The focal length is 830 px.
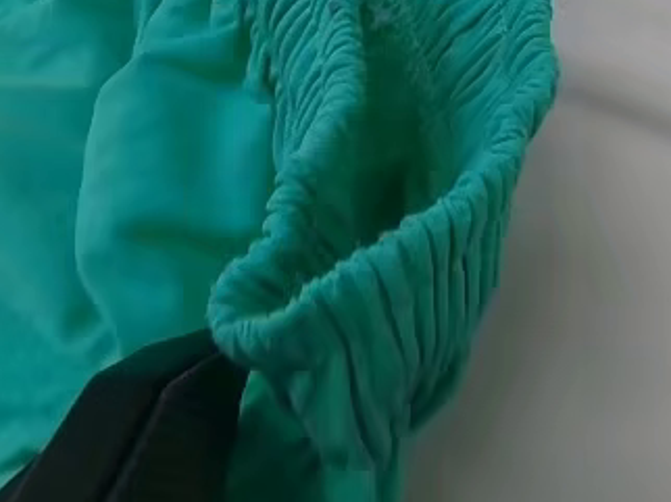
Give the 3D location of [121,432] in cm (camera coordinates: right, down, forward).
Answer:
(-1.8, 1.5, 7.1)

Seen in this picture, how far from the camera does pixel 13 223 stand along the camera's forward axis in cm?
13.0

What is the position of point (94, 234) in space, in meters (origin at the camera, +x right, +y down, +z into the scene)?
(-0.031, -0.002, 0.112)

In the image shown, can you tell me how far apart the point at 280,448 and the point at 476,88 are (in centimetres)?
5.2

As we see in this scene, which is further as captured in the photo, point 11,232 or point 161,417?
point 11,232

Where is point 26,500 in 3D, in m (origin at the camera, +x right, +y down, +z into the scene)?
(-0.024, 0.019, 0.066)

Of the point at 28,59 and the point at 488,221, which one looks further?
the point at 28,59

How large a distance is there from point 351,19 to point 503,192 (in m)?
0.032

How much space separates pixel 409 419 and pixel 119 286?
4.4 cm

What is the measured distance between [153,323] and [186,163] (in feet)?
0.081

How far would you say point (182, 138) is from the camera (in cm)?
12.2

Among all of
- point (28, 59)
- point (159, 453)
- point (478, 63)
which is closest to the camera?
point (159, 453)

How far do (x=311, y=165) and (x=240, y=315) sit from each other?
0.058ft

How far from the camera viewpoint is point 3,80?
0.504 ft

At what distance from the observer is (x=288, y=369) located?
0.079 m

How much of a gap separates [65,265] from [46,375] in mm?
17

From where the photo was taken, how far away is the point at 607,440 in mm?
112

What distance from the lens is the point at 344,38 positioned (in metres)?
0.099

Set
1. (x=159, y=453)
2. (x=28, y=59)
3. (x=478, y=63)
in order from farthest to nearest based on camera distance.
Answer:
(x=28, y=59) → (x=478, y=63) → (x=159, y=453)

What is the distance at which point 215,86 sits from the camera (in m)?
0.130

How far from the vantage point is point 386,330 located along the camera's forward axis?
7.8 centimetres

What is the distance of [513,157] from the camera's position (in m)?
0.084
